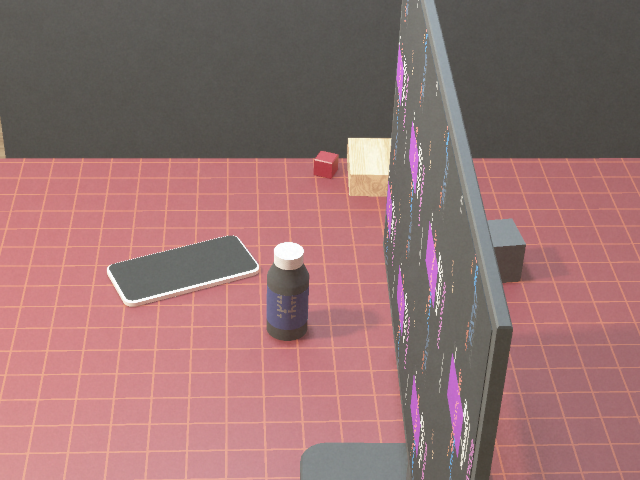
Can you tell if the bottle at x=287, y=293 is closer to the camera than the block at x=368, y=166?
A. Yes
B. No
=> A
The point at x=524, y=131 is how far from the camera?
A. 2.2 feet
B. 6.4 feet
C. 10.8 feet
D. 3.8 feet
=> B
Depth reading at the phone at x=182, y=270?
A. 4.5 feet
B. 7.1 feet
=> A
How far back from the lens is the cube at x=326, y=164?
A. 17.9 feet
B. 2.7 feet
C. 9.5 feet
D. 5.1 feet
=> D
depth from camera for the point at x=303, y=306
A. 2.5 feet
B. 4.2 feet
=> B
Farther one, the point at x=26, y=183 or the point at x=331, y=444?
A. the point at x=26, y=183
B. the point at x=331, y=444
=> A
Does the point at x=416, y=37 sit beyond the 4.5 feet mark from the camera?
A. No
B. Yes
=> A
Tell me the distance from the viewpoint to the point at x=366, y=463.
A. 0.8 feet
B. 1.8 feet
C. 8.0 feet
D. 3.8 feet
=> D
